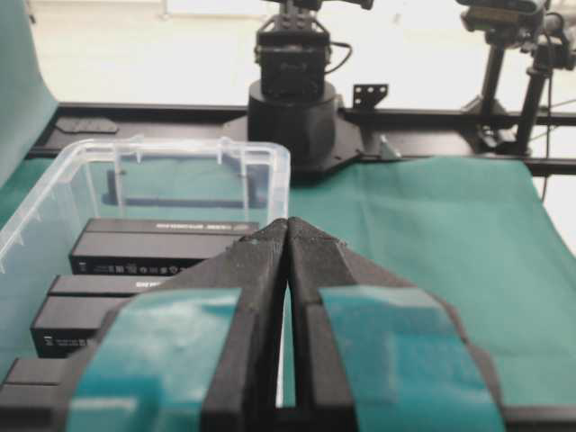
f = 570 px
Input: what's the real distance the case at (181, 148) to the spot at (519, 229)
In centimetres, please. Leave out the unit.
Output: 38.7
Input: What's the depth to the case at (181, 148)? In centimetres, please. Leave out the unit.
Output: 45.6
Input: Need depth of the spot at (174, 178) from the camera. In centimetres, please. Leave out the unit.
Output: 47.1
Input: How much distance lies between the spot at (173, 37) and the spot at (379, 139), point to point? In centimetres, please. Leave out the unit.
Output: 99.7
